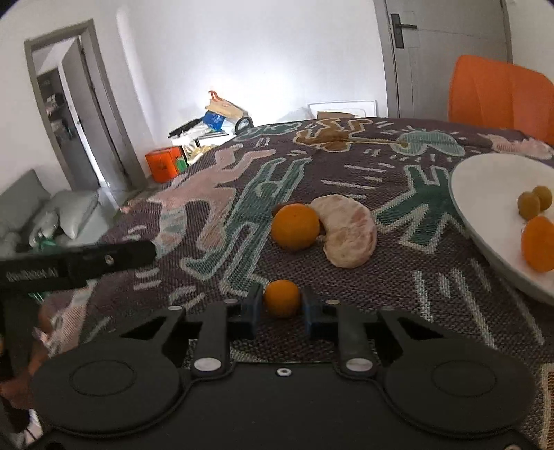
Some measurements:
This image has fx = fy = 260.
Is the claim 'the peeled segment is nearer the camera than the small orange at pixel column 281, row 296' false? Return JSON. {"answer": "yes"}
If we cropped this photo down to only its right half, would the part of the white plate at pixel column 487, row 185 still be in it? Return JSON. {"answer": "yes"}
